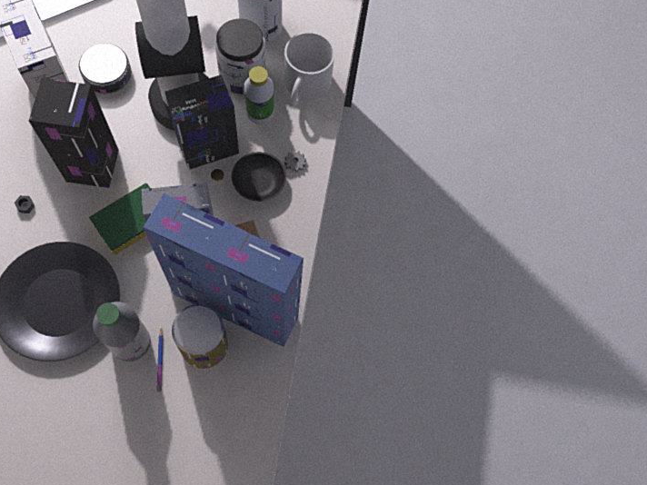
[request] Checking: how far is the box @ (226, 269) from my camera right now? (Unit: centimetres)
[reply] 93 centimetres
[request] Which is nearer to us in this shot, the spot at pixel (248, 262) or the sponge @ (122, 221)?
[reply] the spot at pixel (248, 262)
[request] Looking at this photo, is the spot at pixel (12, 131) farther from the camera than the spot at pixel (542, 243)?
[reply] no
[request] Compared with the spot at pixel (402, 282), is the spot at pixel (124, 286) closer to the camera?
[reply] yes
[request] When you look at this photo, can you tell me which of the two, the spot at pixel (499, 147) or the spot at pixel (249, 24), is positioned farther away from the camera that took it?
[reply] the spot at pixel (499, 147)
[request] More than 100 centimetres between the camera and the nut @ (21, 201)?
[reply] yes
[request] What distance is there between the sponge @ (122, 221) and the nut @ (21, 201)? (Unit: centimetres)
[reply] 18 centimetres
